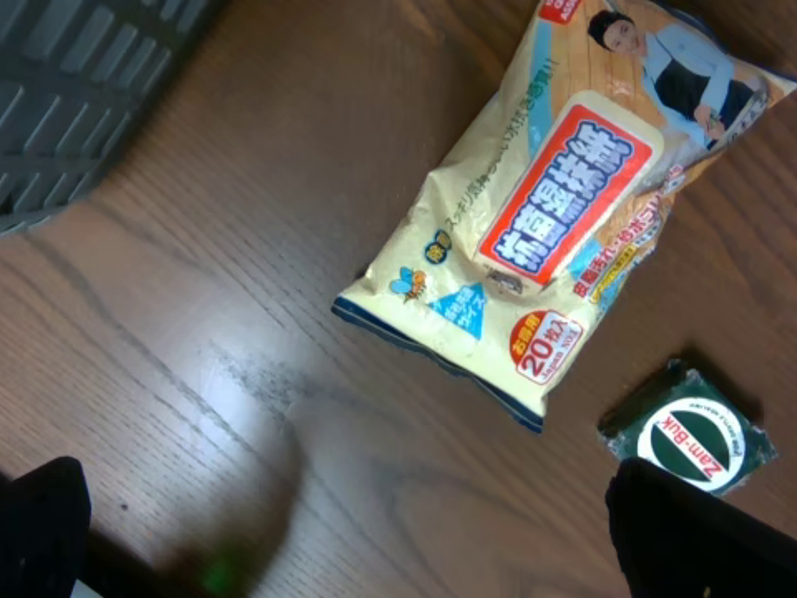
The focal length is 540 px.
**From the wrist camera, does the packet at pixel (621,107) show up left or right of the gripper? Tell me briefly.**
Right!

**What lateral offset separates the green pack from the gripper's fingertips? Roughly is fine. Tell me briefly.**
Around 18 centimeters to the right.

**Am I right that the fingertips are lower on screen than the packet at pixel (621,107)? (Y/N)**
Y.

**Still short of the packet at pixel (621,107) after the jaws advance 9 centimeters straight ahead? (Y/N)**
Y.

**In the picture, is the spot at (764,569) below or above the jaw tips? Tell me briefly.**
In the picture, the spot at (764,569) is below the jaw tips.

